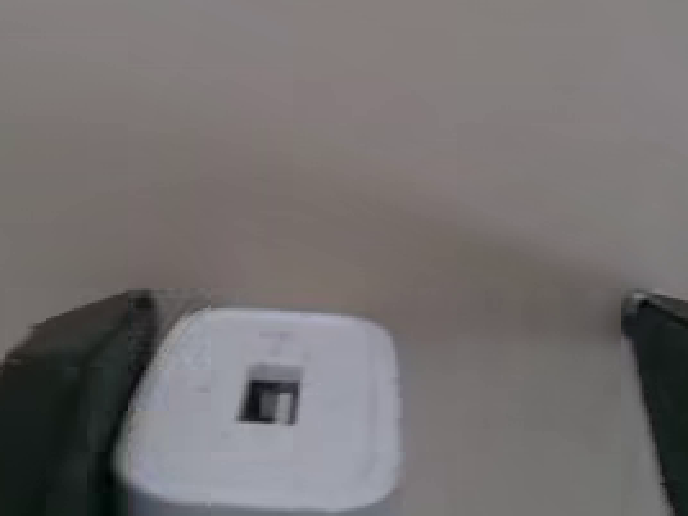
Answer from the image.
Query: how far is point x=589, y=304 from point x=278, y=401 in real life
Give it in centimeters.
Result: 3.9 centimetres
Query: Point x=509, y=268 and point x=109, y=119: distance? Give it in centimeters.
Result: 4.5 centimetres
Query: Range to point x=589, y=304? Give it in centimeters.
Result: 11.0 centimetres
Query: How far is point x=268, y=83 from where the picture was taken? Give it in centimeters.
Result: 10.3 centimetres
Query: What's the as-the-crow-flies distance from point x=268, y=83 to point x=139, y=201? Give it in centimeters.
Result: 1.9 centimetres
Query: depth of point x=139, y=201
Give it in centimeters.
Result: 10.8 centimetres
Query: Find out if point x=509, y=268 is farther than 6 centimetres from the camera
Yes or no?
Result: Yes
